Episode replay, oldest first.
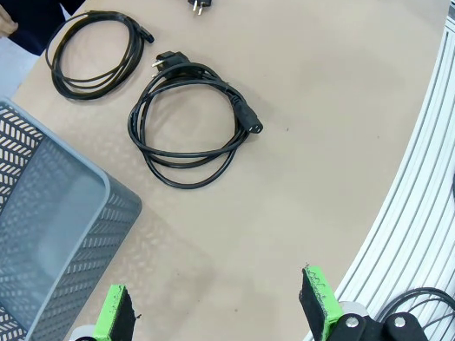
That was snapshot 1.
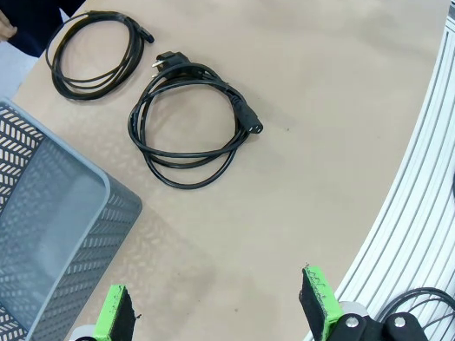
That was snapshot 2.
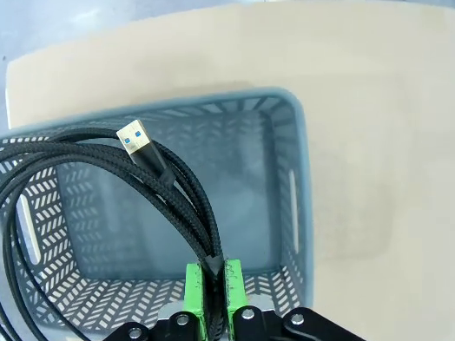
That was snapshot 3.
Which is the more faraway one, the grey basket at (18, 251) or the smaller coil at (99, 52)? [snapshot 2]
The smaller coil
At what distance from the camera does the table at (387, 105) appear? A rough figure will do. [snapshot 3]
365 millimeters
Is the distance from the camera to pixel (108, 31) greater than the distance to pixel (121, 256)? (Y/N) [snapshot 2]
Y
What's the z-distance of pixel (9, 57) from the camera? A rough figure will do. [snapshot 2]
1407 millimeters
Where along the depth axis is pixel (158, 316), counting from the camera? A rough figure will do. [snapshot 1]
371 millimeters
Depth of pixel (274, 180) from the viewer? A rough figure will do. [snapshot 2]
403 millimeters
